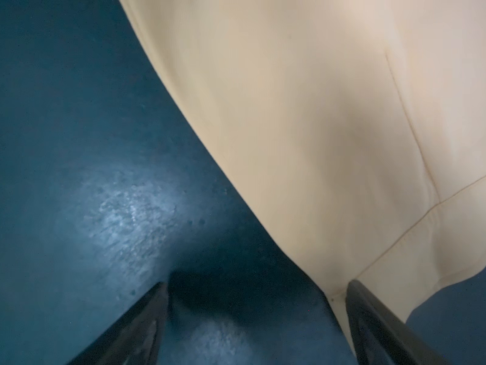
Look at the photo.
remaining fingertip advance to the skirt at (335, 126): 51 mm
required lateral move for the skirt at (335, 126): right
